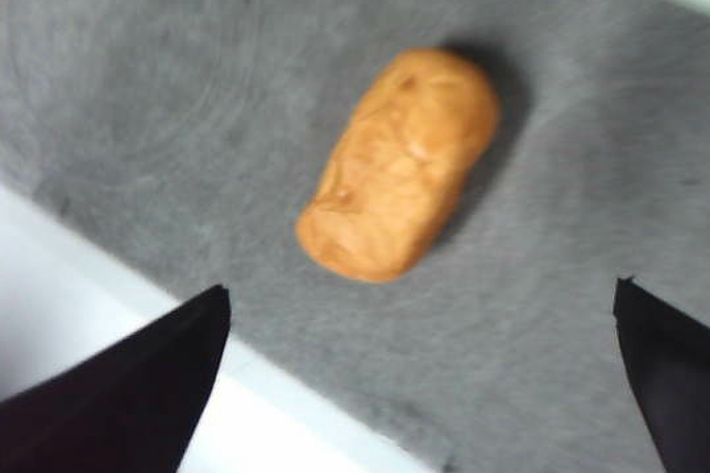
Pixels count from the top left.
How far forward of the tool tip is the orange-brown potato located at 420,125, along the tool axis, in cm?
around 8.5 centimeters
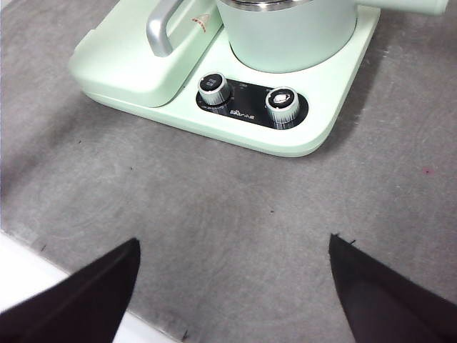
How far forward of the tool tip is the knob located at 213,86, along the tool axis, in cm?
around 26.2 centimeters
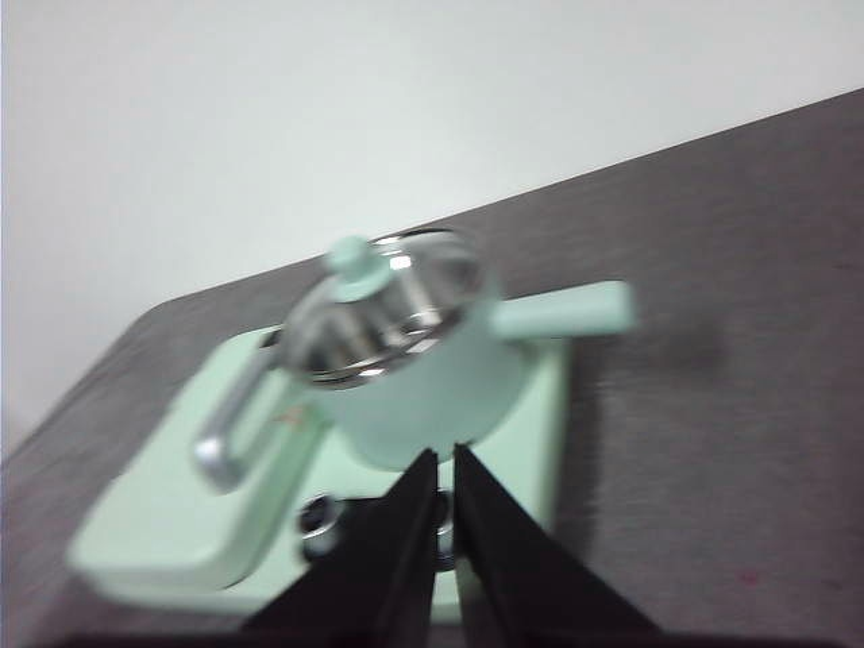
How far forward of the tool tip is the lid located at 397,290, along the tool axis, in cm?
around 28.0 centimeters
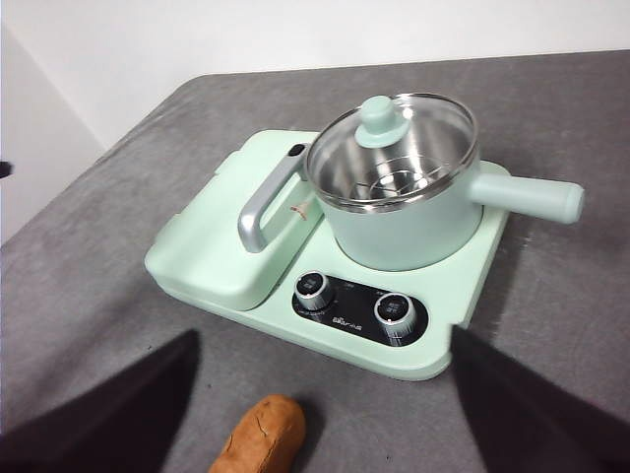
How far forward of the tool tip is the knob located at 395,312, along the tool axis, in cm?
around 21.3 centimeters
